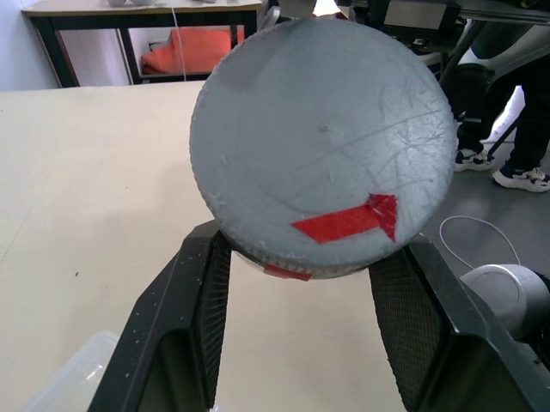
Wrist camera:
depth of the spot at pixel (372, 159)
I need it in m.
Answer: around 0.07 metres
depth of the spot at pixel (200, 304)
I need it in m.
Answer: around 0.06 metres
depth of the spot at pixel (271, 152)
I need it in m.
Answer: around 0.07 metres
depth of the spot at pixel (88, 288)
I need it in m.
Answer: around 0.27 metres
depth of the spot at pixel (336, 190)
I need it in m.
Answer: around 0.07 metres
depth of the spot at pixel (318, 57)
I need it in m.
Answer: around 0.07 metres
